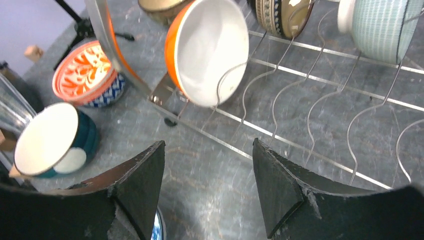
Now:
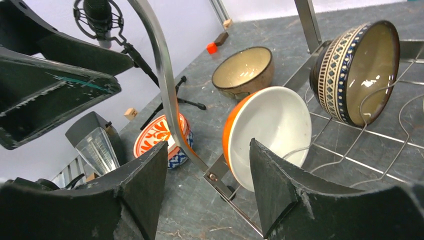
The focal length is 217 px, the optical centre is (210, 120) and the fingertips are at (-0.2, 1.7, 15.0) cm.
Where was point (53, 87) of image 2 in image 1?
out of view
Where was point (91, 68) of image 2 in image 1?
out of view
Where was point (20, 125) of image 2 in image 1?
out of view
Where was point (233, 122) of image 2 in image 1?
[176, 39]
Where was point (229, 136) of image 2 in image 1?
[174, 56]
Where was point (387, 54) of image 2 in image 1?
out of view
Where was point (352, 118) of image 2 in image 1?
[284, 30]
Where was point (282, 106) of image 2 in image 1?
[221, 19]
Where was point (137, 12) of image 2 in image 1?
out of view
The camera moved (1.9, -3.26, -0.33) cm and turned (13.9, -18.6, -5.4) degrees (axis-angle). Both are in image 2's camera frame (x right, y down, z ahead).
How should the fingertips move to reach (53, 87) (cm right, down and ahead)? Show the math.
Match in image 1: out of view, so can't triangulate
Estimated depth: about 15.0 cm
Right of the camera = (x - centre x) * depth / focal length = (53 - 210) * 15.0 / 217 = -10.9 cm
Down from the camera = (y - centre y) * depth / focal length = (87 - 120) * 15.0 / 217 = -2.3 cm
From the fingertips = (right, down, depth) - fingertips = (-10.9, -2.3, 15.0) - (-0.2, 1.7, 15.0) = (-10.7, -4.0, 0.0) cm
Would closing now pinch that exact spot? no
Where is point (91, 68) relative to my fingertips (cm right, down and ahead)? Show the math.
Match in image 1: out of view, so can't triangulate
Estimated depth: about 23.3 cm
Right of the camera = (x - centre x) * depth / focal length = (91 - 210) * 23.3 / 217 = -12.8 cm
Down from the camera = (y - centre y) * depth / focal length = (68 - 120) * 23.3 / 217 = -5.6 cm
From the fingertips = (right, down, depth) - fingertips = (-12.8, -5.6, 23.3) - (-0.2, 1.7, 15.0) = (-12.6, -7.3, 8.3) cm
Would closing now pinch that exact spot? no
